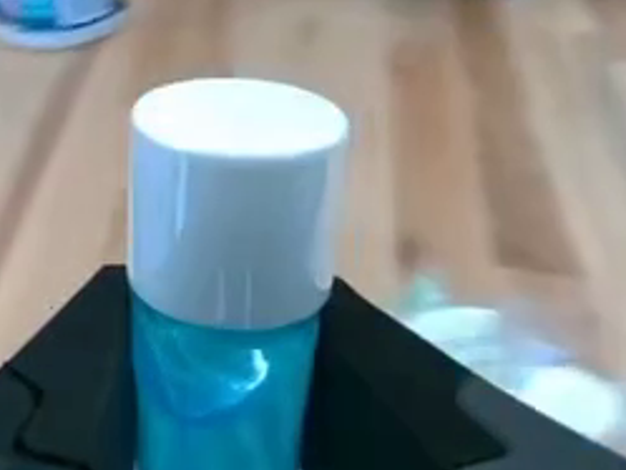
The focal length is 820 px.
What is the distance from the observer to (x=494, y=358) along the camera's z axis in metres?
0.297

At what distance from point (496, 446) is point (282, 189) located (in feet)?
0.094

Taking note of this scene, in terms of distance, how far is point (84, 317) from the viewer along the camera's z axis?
8.6cm

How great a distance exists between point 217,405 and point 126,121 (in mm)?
382

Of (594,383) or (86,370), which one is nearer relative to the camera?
(86,370)

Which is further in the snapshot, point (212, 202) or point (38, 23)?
point (38, 23)

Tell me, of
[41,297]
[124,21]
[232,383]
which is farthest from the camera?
[124,21]

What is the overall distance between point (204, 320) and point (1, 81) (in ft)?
1.415

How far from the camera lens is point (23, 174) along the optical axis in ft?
1.340

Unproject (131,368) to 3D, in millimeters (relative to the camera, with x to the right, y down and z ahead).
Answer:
(-19, 14, 85)

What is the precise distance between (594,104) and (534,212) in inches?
4.26

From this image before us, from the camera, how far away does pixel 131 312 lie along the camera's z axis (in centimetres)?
8.8

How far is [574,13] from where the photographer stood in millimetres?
578

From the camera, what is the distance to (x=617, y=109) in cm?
50.2

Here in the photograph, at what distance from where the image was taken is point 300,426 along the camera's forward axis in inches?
3.67

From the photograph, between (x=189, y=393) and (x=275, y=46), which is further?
(x=275, y=46)

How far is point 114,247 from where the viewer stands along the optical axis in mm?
380

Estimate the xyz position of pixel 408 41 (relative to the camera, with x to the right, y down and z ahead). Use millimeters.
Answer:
(59, -124, 536)

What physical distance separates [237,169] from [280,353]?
22 mm

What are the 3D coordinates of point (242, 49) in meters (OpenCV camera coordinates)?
(-0.045, -0.117, 0.512)

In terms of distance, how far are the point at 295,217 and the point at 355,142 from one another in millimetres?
378

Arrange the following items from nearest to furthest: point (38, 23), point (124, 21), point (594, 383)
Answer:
1. point (594, 383)
2. point (38, 23)
3. point (124, 21)

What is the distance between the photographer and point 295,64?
0.506 metres
